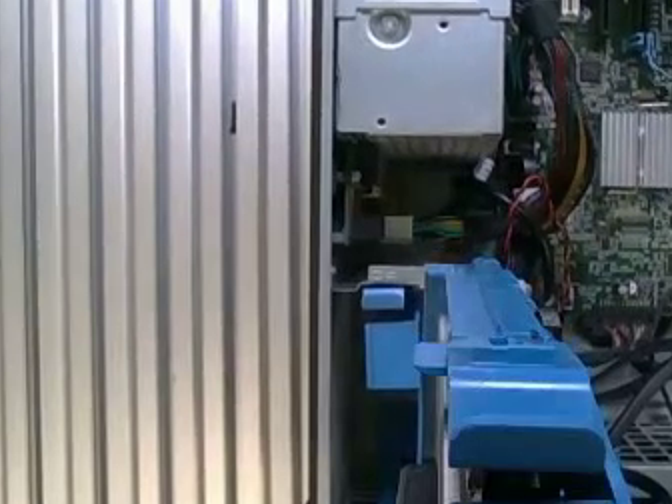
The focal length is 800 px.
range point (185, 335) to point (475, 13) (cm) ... 27
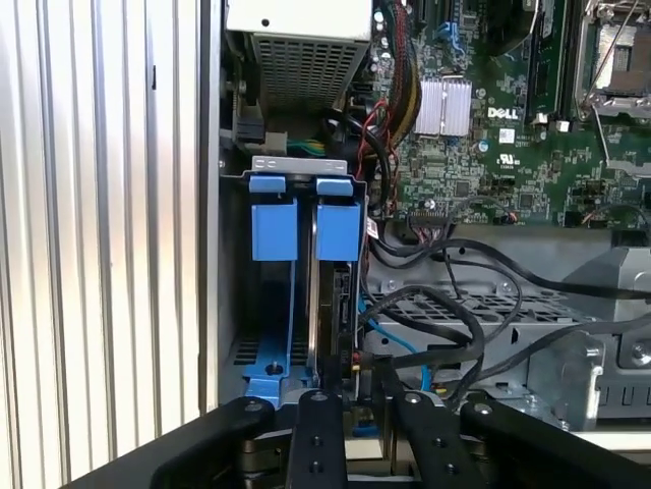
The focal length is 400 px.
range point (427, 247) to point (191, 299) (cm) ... 20
